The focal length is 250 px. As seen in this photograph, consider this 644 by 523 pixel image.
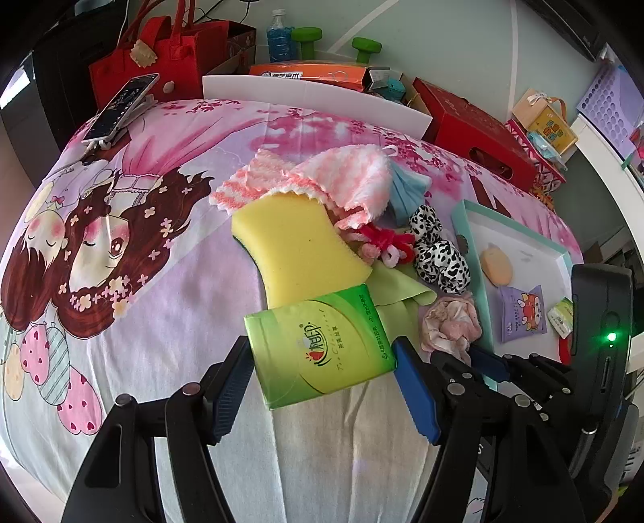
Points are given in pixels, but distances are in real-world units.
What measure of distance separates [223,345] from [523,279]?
356 millimetres

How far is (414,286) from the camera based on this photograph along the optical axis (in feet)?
0.603

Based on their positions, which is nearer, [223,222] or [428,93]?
[223,222]

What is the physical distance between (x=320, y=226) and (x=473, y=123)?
48.1 centimetres

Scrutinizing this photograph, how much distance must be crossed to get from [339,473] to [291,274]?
14.5cm

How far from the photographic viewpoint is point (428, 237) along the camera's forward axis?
21.3 centimetres

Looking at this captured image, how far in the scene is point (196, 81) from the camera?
28.6 cm

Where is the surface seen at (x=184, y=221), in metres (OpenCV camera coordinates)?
(-0.121, -0.049, 0.193)

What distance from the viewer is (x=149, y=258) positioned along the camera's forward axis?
17.2 cm

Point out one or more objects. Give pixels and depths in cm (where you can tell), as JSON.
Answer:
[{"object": "green tissue pack", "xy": [318, 346], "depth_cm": 10.6}, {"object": "phone", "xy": [121, 109]}, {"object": "yellow sponge", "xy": [298, 250], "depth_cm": 16.5}]

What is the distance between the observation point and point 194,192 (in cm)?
20.9

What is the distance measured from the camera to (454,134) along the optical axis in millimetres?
387

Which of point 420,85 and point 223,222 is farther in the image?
point 420,85

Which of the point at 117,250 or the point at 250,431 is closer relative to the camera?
the point at 250,431

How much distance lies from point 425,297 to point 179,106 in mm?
438

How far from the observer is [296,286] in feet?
0.505

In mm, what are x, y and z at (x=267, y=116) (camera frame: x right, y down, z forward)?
(-75, -224, 288)

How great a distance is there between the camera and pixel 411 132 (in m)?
0.360
